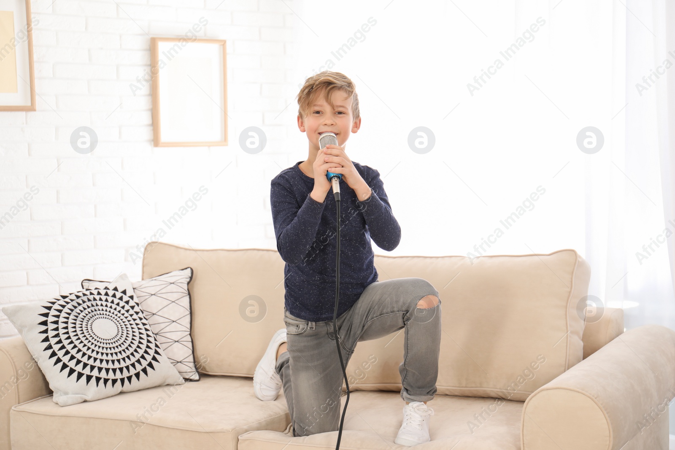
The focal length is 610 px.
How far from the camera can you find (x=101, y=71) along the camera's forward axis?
2893 millimetres

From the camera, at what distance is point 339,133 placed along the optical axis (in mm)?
1650

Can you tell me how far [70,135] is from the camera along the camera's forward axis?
2836 mm

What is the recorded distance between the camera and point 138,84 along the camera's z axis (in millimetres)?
2984

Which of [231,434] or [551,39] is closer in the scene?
[231,434]

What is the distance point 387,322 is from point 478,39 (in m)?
1.50

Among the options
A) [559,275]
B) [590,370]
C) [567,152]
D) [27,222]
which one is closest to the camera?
[590,370]

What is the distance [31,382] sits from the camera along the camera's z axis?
1.90 m

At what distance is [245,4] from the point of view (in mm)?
3207

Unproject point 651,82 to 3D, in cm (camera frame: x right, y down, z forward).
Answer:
(108, -49, 211)

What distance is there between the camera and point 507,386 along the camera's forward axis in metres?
1.85

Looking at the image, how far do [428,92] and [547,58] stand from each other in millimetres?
584

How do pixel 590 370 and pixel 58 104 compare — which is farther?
pixel 58 104

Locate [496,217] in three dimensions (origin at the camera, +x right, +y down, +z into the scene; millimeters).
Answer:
(667, -30, 2580)

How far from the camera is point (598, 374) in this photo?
1454 millimetres

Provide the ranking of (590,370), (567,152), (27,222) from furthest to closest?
1. (27,222)
2. (567,152)
3. (590,370)

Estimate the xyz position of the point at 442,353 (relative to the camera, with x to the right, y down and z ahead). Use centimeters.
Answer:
(33, 40, 193)

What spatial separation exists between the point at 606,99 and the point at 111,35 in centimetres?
220

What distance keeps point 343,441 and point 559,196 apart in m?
1.36

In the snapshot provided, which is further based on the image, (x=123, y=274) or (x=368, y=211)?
(x=123, y=274)

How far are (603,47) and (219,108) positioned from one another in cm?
184

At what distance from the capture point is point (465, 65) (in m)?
2.66

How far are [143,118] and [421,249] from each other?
1.50 meters
